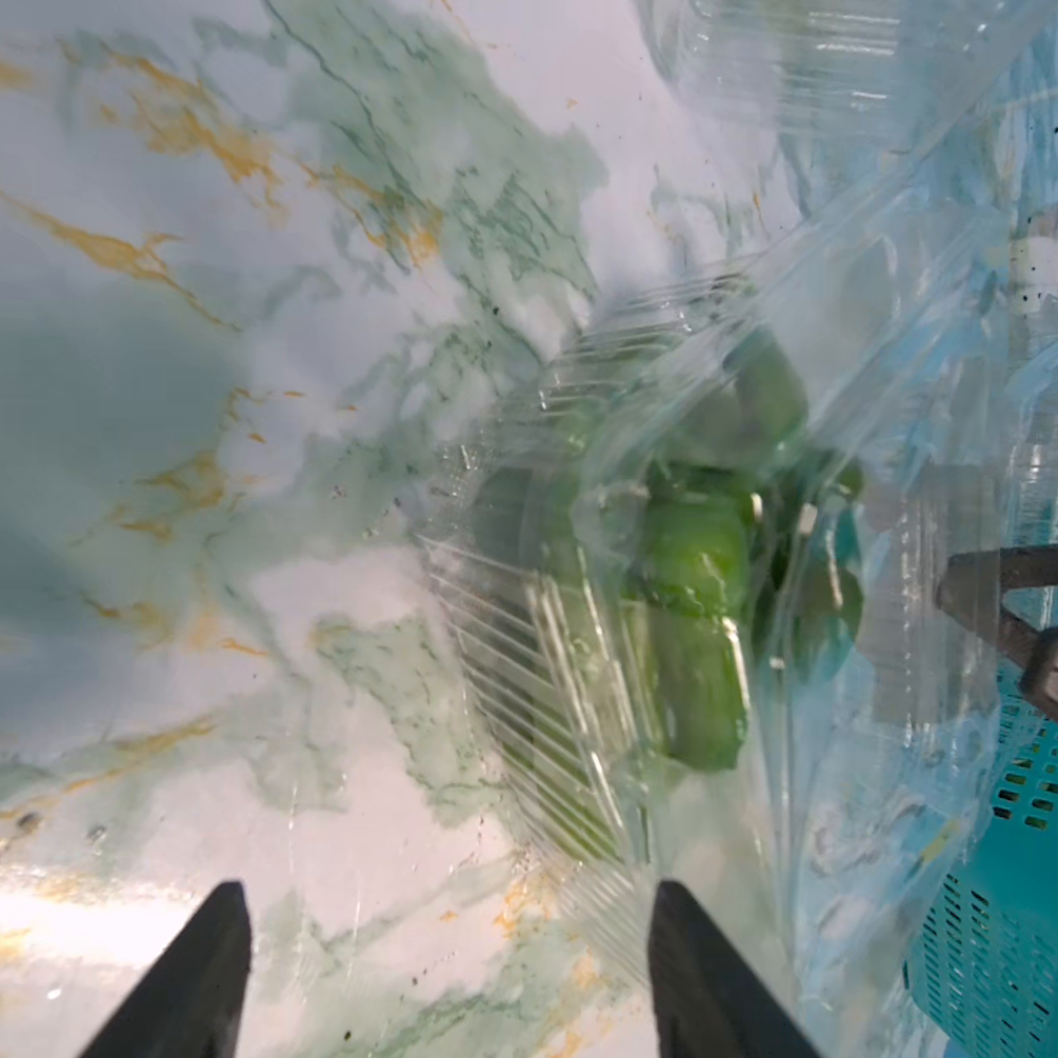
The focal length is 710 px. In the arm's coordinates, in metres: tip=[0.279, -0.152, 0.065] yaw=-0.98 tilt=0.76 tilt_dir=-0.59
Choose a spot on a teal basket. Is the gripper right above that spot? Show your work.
Teal basket: at (1037, 956)
Going straight down, the gripper lands at: (250, 762)
Gap right in the picture ≈ 0.341 m
Gap up in the picture ≈ -0.185 m
Picture right, in the arm's axes = (cos(yaw), sin(yaw)) = (cos(-0.98), sin(-0.98)) = (0.557, -0.830)
Picture up, in the arm's axes = (-sin(yaw), cos(yaw)) = (0.830, 0.557)
Move = gap right · picture right + gap up · picture up = 0.341 · (0.557, -0.830) + (-0.185) · (0.830, 0.557) = (0.036, -0.386) m
New position = tip + move = (0.279, -0.152) + (0.036, -0.386) = (0.315, -0.538) m
Length of the move = √(0.036² + (-0.386)²) = 0.388 m
Lined up (within 0.02 m)? 0.388 ≥ 0.02, so no
